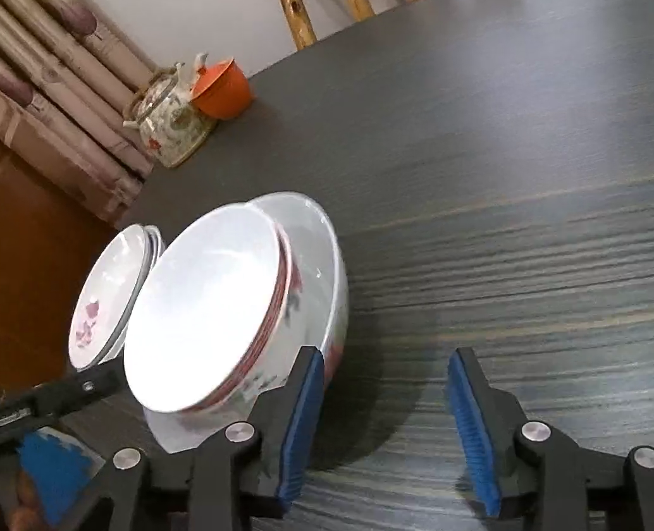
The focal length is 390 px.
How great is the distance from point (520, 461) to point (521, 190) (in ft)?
0.54

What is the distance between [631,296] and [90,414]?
505mm

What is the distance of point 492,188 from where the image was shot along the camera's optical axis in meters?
0.20

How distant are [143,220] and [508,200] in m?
0.51

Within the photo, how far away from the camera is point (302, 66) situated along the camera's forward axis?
18.98 inches

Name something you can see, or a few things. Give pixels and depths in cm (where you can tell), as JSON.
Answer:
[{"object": "bowls", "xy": [214, 310]}, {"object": "plates", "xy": [113, 291], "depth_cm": 41.7}]

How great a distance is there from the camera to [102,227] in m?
1.00

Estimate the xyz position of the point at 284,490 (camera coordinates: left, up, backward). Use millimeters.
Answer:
(10, -45, -68)

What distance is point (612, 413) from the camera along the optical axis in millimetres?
115

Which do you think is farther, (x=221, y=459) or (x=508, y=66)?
(x=508, y=66)

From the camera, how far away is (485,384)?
89mm

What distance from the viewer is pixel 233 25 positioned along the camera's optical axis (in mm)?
726

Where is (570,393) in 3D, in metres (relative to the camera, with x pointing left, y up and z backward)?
(-0.099, -0.055, -0.130)

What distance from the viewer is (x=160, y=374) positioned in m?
0.17

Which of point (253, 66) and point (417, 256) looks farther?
point (253, 66)

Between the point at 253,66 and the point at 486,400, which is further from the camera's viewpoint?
the point at 253,66

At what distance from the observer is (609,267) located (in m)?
0.14

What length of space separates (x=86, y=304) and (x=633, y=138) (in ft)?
1.81
